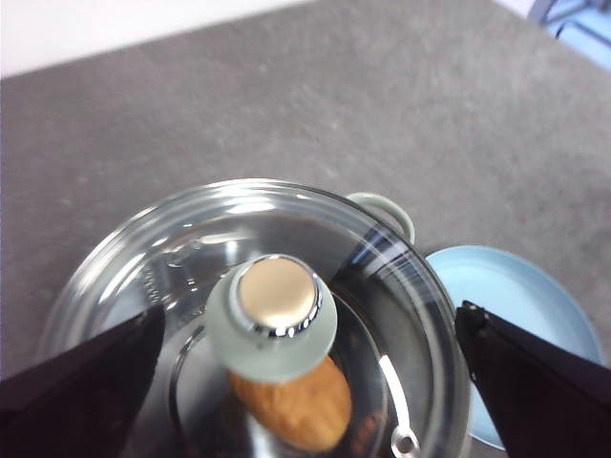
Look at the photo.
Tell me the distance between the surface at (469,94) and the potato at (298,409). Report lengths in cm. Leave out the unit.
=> 56.4
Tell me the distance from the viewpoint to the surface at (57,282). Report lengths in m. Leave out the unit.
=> 0.401
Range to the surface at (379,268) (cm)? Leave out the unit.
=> 32.5
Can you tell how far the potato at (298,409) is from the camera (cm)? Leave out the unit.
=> 26.9
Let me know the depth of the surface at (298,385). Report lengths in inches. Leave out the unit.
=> 10.9
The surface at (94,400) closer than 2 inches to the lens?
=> No.
